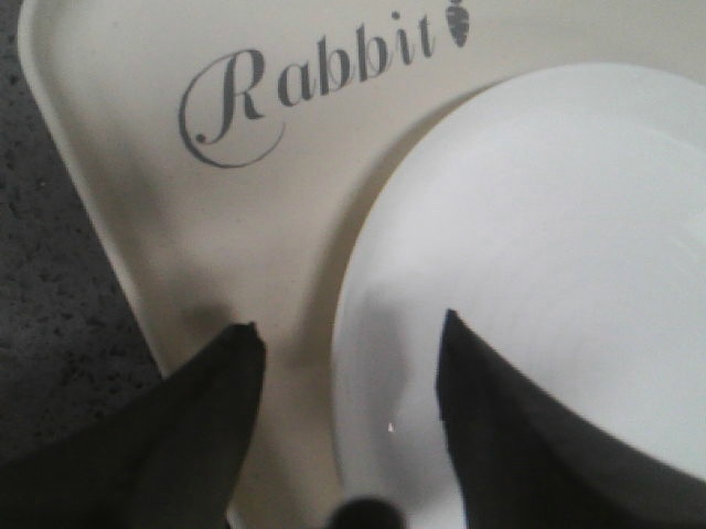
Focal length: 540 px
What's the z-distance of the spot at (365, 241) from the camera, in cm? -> around 13.6 cm
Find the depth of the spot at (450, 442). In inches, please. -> around 4.8 in
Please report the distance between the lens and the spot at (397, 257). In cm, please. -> around 14.9 cm
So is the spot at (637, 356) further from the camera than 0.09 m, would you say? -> yes
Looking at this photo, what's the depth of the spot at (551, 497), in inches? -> around 2.9 in
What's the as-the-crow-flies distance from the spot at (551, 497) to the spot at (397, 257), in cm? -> around 8.2 cm
